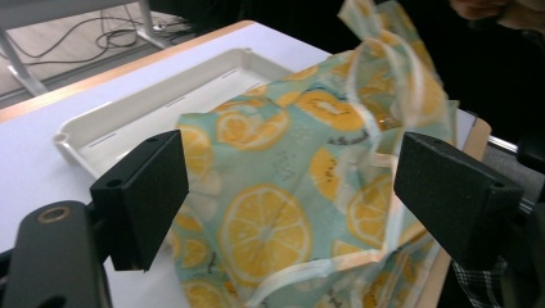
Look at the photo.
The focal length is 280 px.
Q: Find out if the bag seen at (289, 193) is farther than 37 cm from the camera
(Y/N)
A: N
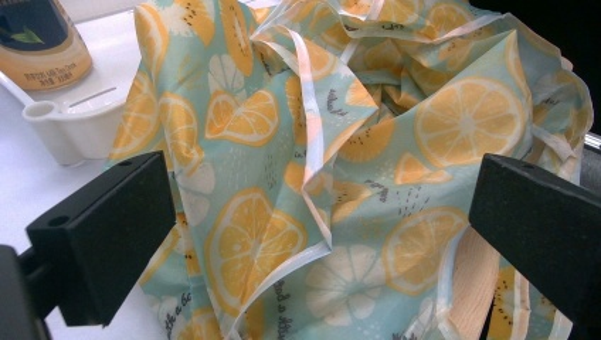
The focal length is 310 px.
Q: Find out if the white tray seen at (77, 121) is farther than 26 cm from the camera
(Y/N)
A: N
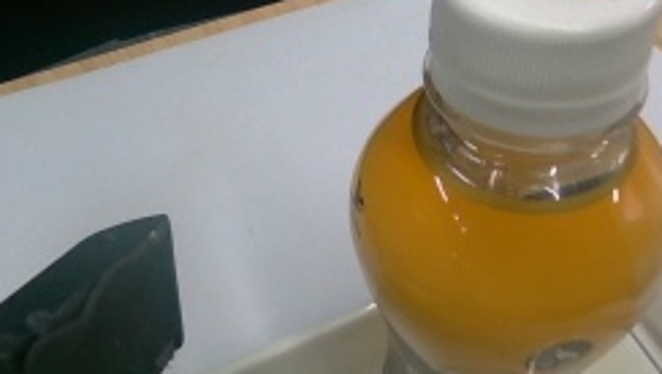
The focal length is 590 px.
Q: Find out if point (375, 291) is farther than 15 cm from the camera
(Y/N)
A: N
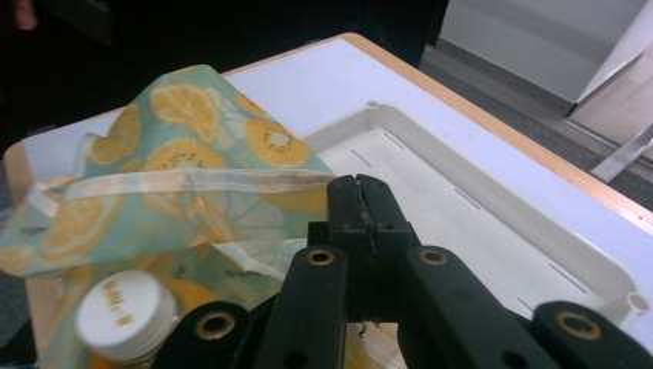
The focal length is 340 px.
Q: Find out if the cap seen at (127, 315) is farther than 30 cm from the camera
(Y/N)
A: N
